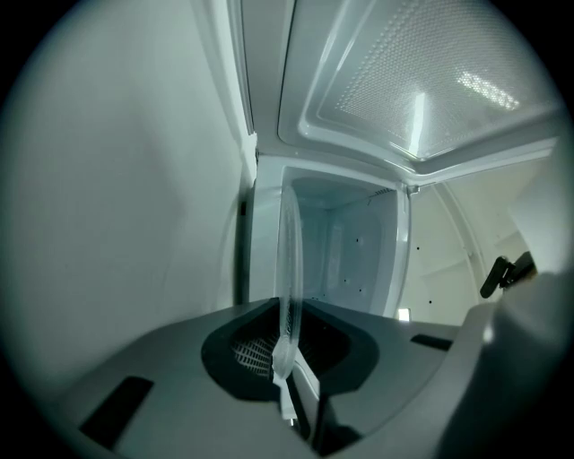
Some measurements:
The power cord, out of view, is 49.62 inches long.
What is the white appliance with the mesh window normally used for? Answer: It is normally used for heating food.
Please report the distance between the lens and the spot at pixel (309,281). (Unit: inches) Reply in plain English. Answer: The camera is 15.9 inches from the spot at pixel (309,281).
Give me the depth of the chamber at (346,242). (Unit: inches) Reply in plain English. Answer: 13.2 inches from the camera.
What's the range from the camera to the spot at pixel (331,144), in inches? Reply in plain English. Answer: It's about 4.1 inches away.
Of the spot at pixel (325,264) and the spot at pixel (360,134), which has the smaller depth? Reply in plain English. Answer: Should be the spot at pixel (360,134).
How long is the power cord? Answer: The power cord is 49.62 inches long.
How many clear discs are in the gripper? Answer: One
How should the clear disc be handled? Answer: Grip firmly, avoid knocking it
